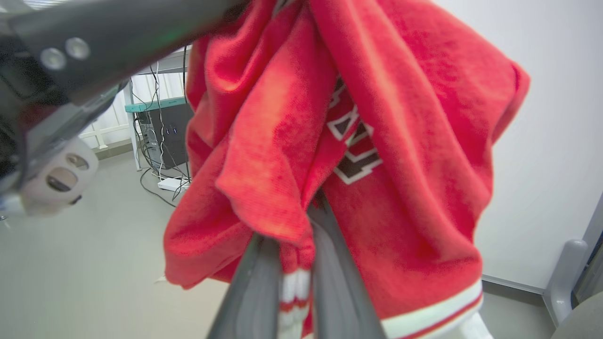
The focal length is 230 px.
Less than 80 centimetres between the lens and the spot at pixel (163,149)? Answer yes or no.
no
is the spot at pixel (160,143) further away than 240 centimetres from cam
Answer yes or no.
no
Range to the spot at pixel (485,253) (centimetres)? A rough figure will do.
About 59 centimetres.
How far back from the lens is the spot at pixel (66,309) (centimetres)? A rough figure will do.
69 centimetres from the camera.
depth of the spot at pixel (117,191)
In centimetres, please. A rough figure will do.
It's 148 centimetres away.
